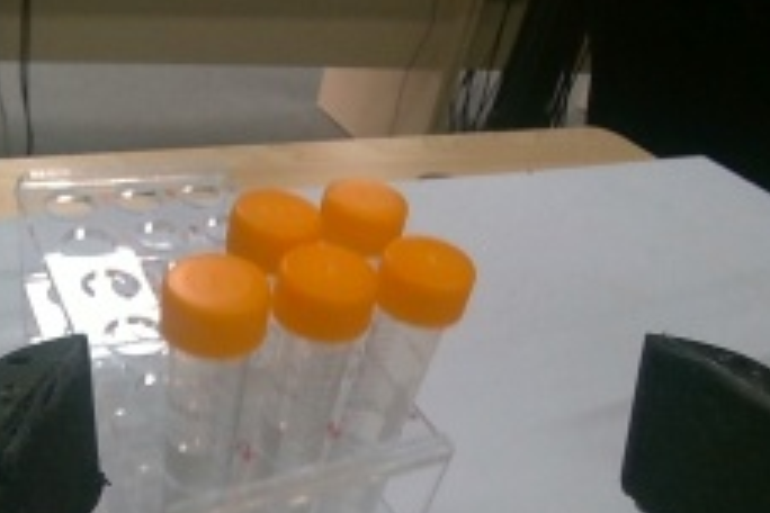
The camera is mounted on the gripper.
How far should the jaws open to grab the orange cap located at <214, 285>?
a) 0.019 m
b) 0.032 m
a
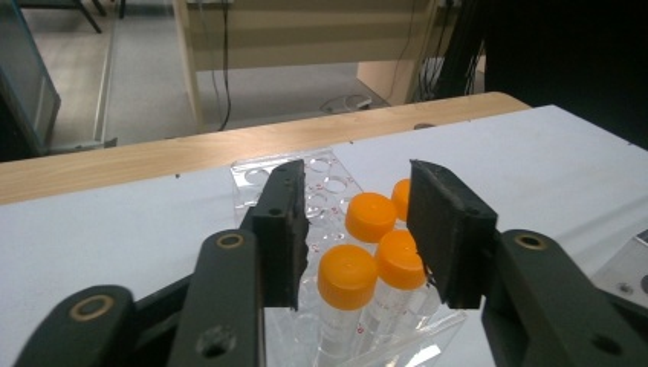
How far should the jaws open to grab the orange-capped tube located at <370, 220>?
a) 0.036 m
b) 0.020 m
b
